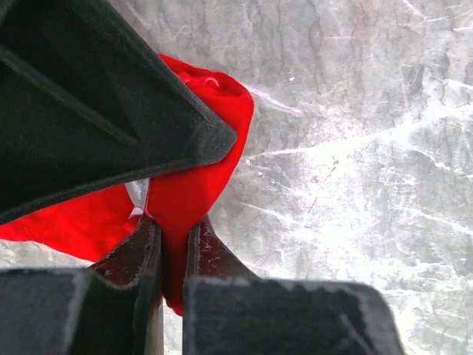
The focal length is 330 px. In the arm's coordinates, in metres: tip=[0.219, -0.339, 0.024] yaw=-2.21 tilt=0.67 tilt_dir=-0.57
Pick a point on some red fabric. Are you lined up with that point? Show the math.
Red fabric: at (86, 225)
Spot straight below the gripper: (185, 204)
Gap right in the image ≈ -0.045 m
Gap up in the image ≈ -0.006 m
Image right, in the arm's axes = (cos(yaw), sin(yaw)) = (cos(-2.21), sin(-2.21)) = (-0.597, -0.803)
Image up, in the arm's axes = (-sin(yaw), cos(yaw)) = (0.803, -0.597)
Move = gap right × image right + gap up × image up = -0.045 × (-0.597, -0.803) + (-0.006) × (0.803, -0.597) = (0.022, 0.040) m
Goal = tip + move = (0.219, -0.339) + (0.022, 0.040) = (0.241, -0.299) m
Distance to move = √(0.022² + 0.040²) = 0.046 m
Lined up (within 0.02 m)? 0.046 ≥ 0.02, so no
